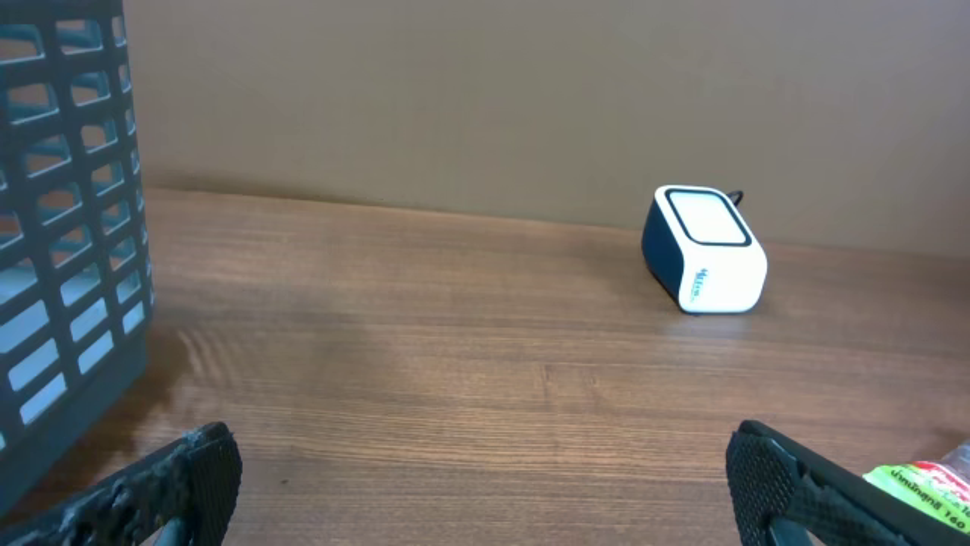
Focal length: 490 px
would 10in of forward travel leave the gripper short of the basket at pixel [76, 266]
No
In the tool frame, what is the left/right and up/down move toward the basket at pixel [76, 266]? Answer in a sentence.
The alignment correction needed for the basket at pixel [76, 266] in gripper coordinates is 0.205m to the left and 0.031m down.
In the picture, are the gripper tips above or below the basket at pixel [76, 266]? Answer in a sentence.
The gripper tips appear below the basket at pixel [76, 266] in the picture.
